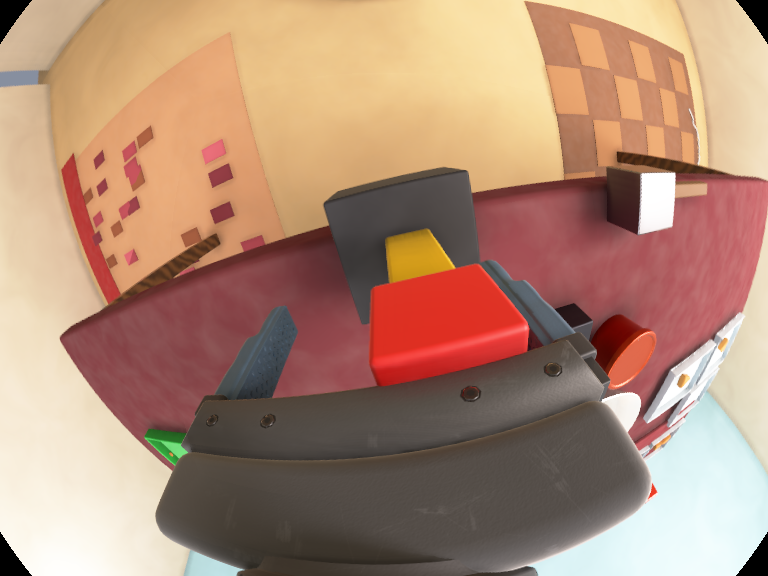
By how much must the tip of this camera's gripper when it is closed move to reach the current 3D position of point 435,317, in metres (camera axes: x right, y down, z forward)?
(0.014, 0.001, -0.082)

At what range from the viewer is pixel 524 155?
32.54 inches

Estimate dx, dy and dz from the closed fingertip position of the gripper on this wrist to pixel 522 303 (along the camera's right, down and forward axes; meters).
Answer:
(0.056, 0.000, -0.053)

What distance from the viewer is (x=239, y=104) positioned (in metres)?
0.71

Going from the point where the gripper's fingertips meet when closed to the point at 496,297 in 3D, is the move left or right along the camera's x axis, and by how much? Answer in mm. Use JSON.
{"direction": "right", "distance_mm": 32}

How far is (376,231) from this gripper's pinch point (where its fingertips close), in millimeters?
42

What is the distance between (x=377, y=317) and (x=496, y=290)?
0.115 ft

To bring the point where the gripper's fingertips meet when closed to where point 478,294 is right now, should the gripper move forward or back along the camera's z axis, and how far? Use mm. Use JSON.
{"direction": "back", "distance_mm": 78}

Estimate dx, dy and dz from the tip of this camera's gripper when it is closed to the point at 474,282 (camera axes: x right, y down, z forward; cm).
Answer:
(2.9, -0.8, -7.1)

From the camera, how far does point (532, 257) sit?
0.779 feet

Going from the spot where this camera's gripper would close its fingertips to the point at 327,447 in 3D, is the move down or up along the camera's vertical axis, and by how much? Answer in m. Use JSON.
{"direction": "down", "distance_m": 0.028}

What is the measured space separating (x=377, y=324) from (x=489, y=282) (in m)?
0.04

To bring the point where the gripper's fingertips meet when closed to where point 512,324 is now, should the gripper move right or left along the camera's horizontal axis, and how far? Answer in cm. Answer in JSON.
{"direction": "right", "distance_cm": 3.1}

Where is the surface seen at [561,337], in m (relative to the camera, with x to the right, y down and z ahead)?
(0.059, 0.016, 0.076)

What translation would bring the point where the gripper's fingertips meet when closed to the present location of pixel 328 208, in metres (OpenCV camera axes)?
(-0.032, -0.054, 0.004)

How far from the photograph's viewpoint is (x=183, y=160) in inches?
30.74

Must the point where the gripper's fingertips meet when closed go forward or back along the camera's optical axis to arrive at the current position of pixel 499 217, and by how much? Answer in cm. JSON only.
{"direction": "forward", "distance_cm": 6.8}

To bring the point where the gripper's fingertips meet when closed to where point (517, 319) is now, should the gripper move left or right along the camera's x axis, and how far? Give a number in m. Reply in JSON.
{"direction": "right", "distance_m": 0.033}

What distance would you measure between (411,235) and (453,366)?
108 millimetres

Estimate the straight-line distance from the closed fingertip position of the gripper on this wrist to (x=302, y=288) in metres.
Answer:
0.12
